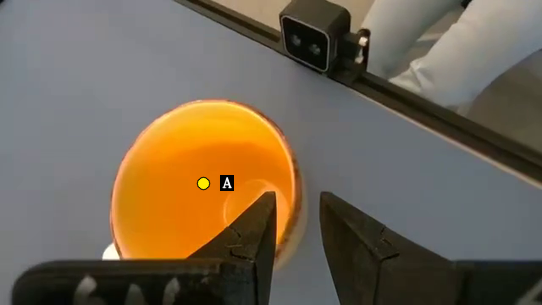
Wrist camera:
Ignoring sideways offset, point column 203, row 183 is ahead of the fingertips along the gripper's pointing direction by 65 mm.
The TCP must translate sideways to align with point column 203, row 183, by 56 mm to the left.
